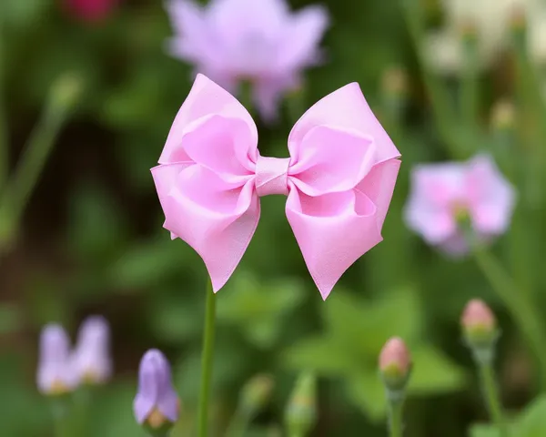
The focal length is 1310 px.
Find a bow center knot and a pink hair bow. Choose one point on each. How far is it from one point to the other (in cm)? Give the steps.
Bow center knot: pixel (272, 176), depth ≈ 42.4 cm
Pink hair bow: pixel (308, 178), depth ≈ 43.8 cm
Difference across the image ≈ 1.2 cm
Depth difference = 43.8 - 42.4 = 1.4 cm
Straight-line distance = √(difference across the image² + depth difference²) = √(1.2² + 1.4²) = 1.8 cm
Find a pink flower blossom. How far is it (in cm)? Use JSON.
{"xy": [459, 202], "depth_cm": 68.7}
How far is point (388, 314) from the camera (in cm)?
70.3
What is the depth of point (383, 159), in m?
0.416
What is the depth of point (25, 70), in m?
1.002
